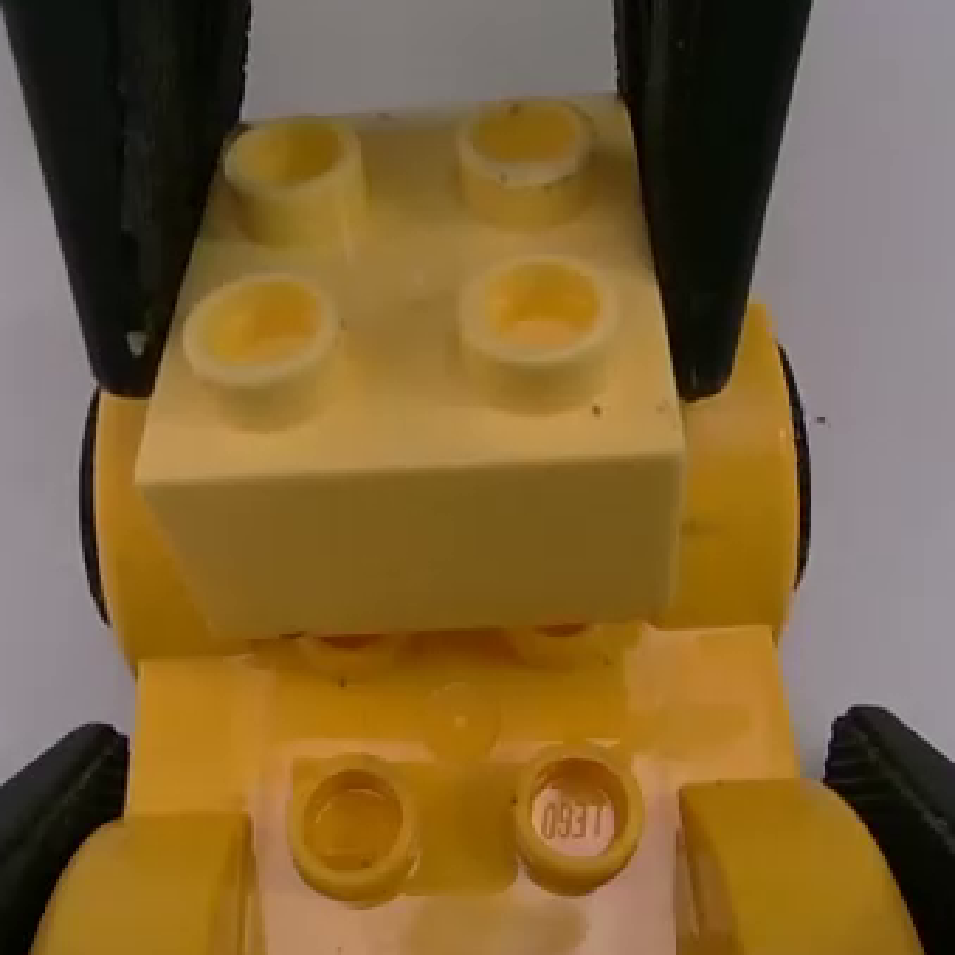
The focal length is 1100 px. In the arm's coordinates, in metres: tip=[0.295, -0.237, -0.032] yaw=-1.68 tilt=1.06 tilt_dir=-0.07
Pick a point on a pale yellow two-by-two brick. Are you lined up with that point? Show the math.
Pale yellow two-by-two brick: pixel (415, 536)
Spot straight below the gripper: (480, 781)
Error right in the picture ≈ -0.001 m
Error up in the picture ≈ 0.006 m
Picture right, in the arm's axes = (cos(yaw), sin(yaw)) = (cos(-1.68), sin(-1.68)) = (-0.109, -0.994)
Picture up, in the arm's axes = (-sin(yaw), cos(yaw)) = (0.994, -0.109)
Move = error right · picture right + error up · picture up = -0.001 · (-0.109, -0.994) + 0.006 · (0.994, -0.109) = (0.006, 0.000) m
Goal = tip + move = (0.295, -0.237) + (0.006, 0.000) = (0.301, -0.237) m
Distance to move = √(0.006² + 0.000²) = 0.006 m
Lined up (within 0.02 m)? 0.006 < 0.02, so yes
